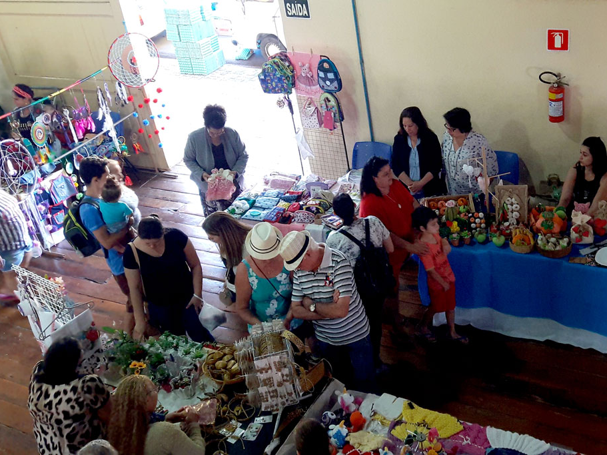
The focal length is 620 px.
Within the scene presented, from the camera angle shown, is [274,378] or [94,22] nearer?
[274,378]

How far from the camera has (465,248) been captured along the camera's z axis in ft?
15.5

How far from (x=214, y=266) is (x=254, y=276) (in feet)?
8.40

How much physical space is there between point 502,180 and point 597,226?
39.1 inches

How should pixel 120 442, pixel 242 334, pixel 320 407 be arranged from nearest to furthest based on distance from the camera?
pixel 120 442 < pixel 320 407 < pixel 242 334

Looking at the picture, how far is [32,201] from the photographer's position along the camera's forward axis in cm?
671

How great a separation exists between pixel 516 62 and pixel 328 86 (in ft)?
5.80

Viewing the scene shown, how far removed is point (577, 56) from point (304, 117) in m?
2.67

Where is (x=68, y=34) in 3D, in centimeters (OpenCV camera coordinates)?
(-300, -247, 799)

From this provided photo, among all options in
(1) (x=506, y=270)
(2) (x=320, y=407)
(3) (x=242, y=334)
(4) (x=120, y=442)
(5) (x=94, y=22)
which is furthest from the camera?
(5) (x=94, y=22)

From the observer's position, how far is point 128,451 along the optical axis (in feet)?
9.81

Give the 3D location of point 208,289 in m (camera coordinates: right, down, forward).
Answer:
(-0.94, 0.61, 6.13)

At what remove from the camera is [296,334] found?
4.18 meters

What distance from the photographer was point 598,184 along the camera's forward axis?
15.1ft

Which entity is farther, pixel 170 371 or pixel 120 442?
pixel 170 371

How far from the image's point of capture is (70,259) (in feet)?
23.0

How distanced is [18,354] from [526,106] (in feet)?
16.5

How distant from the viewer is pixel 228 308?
16.1 ft

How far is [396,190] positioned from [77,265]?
3893 mm

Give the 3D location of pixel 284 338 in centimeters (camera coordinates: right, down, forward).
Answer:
(-11, 64, 359)

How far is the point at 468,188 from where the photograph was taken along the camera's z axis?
5.18m

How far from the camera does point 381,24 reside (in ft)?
18.8
